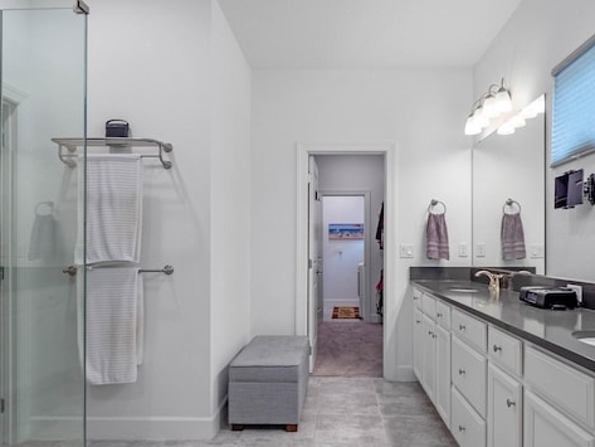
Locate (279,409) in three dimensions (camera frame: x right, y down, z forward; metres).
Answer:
(-0.10, 1.13, 2.32)

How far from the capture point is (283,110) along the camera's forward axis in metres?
3.40

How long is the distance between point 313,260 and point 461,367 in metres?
1.85

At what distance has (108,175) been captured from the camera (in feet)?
7.53

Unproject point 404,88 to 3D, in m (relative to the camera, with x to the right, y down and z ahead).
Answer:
(0.91, -1.12, 3.32)

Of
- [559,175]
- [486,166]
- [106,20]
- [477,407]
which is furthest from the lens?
[486,166]

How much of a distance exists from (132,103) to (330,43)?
1.46 m

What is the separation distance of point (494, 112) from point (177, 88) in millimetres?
2042

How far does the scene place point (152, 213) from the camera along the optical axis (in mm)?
2401

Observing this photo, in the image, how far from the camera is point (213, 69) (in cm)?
247

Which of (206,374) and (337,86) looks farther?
(337,86)

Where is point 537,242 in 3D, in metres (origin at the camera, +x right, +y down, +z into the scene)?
(1.43, 0.11, 2.20)

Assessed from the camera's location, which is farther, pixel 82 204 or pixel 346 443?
pixel 346 443

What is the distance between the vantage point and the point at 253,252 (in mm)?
3334

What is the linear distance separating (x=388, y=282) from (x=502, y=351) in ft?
6.11

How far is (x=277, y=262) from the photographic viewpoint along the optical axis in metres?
3.31

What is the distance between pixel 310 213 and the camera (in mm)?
3436

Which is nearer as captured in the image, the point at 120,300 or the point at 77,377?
the point at 77,377

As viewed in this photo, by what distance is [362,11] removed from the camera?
260 cm

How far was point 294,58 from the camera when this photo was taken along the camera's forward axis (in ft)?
10.7

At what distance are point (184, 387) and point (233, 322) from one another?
1.88ft

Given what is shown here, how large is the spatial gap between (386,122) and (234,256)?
5.48 ft

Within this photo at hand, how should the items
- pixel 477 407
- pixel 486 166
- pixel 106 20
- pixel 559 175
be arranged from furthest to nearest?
pixel 486 166
pixel 106 20
pixel 559 175
pixel 477 407
